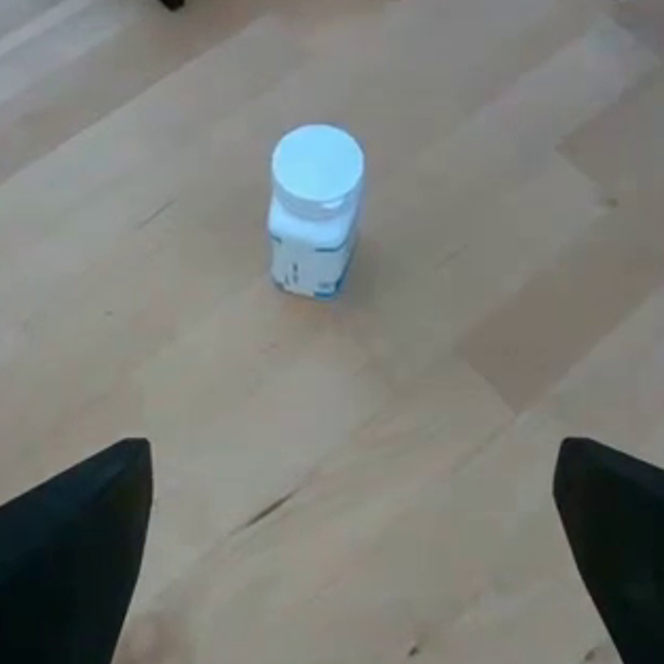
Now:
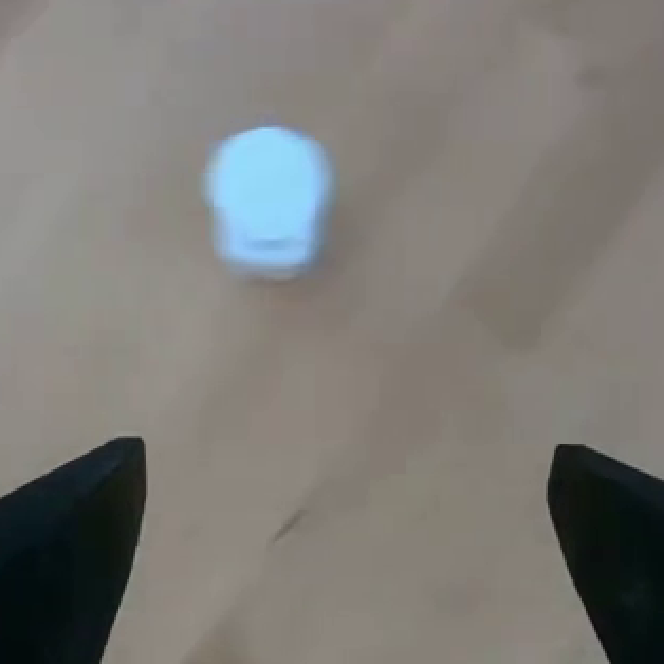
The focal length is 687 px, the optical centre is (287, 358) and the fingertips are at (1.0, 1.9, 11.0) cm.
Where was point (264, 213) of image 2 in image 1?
[311, 182]
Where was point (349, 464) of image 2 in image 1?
[337, 469]
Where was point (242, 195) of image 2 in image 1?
[296, 165]
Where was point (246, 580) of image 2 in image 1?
[209, 558]
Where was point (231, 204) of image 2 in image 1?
[285, 173]
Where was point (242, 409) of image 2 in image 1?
[247, 400]
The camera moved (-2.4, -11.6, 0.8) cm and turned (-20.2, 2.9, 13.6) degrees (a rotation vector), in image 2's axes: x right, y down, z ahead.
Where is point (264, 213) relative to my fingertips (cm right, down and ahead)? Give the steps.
Same point in image 1: (311, 182)
Lens distortion: small
Corrected for the turn = (311, 182) rotated by (20.2, -2.9, -13.6) degrees = (195, -110)
Shift in y = -110 - 213 = -323 px
Pixels from centre = -110 - 358 = -468 px
Depth = (focal length × move down - pixels from centre × move ahead) / shift = (687 × (-11.6) - (-468) × 0.8) / (-323) = (-7969.2 - (-374.4)) / (-323) = -7594.8 / (-323) = 23.5 cm
Right of the camera = (x - centre x) × depth / focal length = (264 - 287) × 23.5 / 687 = -0.8 cm
Down from the camera = (y - centre y) × depth / focal length = (213 - 358) × 23.5 / 687 = -5.0 cm
From the fingertips = (right, down, depth) - fingertips = (-0.8, -5.0, 23.5) - (1.0, 1.9, 11.0) = (-1.8, -6.9, 12.5) cm
Between the fingers? no
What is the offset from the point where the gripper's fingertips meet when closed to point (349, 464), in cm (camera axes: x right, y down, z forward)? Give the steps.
Same point in image 1: (337, 469)
Lens distortion: small
Corrected for the turn = (337, 469) rotated by (20.2, -2.9, -13.6) degrees = (298, 216)
Shift in y = 216 - 464 = -248 px
Pixels from centre = 216 - 358 = -142 px
Depth = (focal length × move down - pixels from centre × move ahead) / shift = (687 × (-11.6) - (-142) × 0.8) / (-248) = (-7969.2 - (-113.6)) / (-248) = -7855.6 / (-248) = 31.7 cm
Right of the camera = (x - centre x) × depth / focal length = (349 - 287) × 31.7 / 687 = 2.9 cm
Down from the camera = (y - centre y) × depth / focal length = (464 - 358) × 31.7 / 687 = 4.9 cm
From the fingertips = (right, down, depth) - fingertips = (2.9, 4.9, 31.7) - (1.0, 1.9, 11.0) = (1.9, 3.0, 20.7) cm
Between the fingers? no
